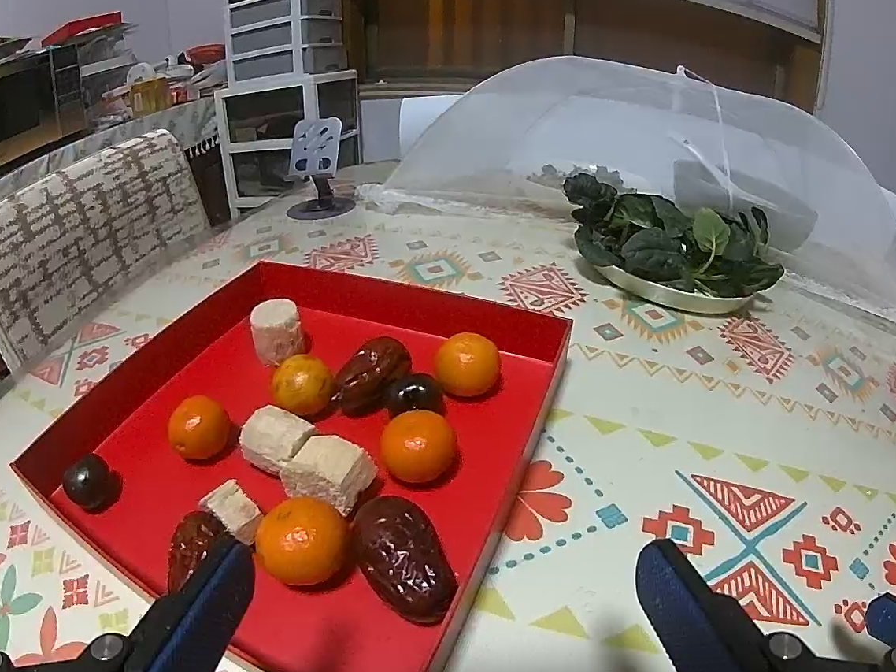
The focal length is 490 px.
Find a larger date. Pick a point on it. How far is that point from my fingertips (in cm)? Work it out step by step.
Where the fingertips would meet: at (445, 531), depth ≈ 13.1 cm
Larger date: at (405, 569), depth ≈ 16.1 cm
Ahead = object depth - fingertip depth = 16.1 - 13.1 = 3.0 cm
Right of the fingertips ≈ -1.4 cm
Down from the fingertips ≈ 2.2 cm
Distance = sqrt(ahead^2 + right^2 + down^2) = sqrt(3.0^2 + (-1.4)^2 + 2.2^2) = 4.0 cm
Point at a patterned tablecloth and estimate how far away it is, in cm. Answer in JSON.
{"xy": [723, 439], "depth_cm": 24.6}
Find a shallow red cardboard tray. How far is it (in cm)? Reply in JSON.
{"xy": [531, 377], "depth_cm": 28.2}
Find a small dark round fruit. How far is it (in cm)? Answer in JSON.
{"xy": [88, 480], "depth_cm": 18.8}
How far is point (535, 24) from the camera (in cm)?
115.9
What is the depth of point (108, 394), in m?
0.231
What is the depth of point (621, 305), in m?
0.358
